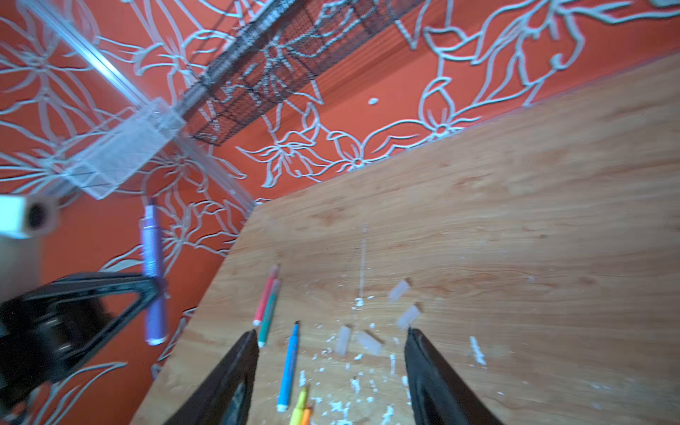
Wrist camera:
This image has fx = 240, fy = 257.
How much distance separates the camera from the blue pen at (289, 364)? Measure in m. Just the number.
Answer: 0.390
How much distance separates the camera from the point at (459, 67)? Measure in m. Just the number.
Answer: 0.475
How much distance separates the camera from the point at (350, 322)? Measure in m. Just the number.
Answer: 0.386
